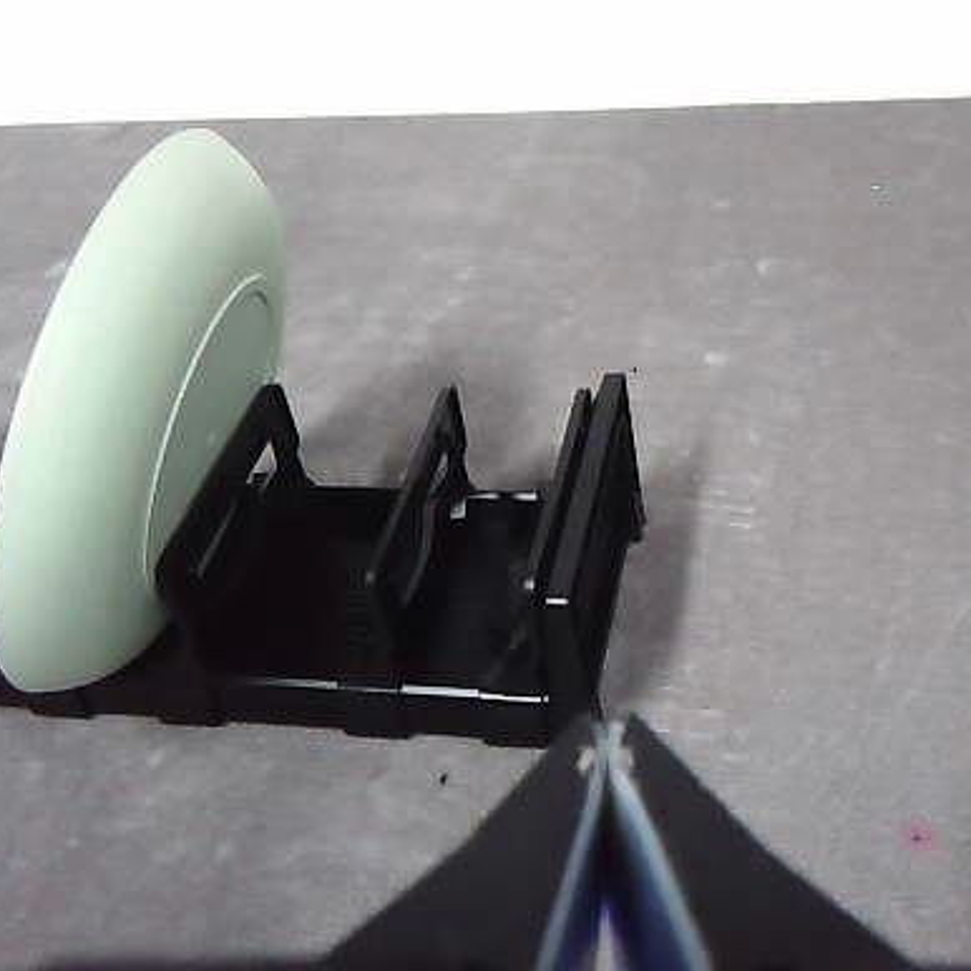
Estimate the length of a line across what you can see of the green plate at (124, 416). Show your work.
Physical size: about 18.1 cm
Opposite edges: (10, 682), (245, 159)
Size in the image = sqrt((245 - 10)^2 + (682 - 159)^2) = 573 px
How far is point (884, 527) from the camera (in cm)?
45.7
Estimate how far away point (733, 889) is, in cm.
8.8
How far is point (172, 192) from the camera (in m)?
0.324
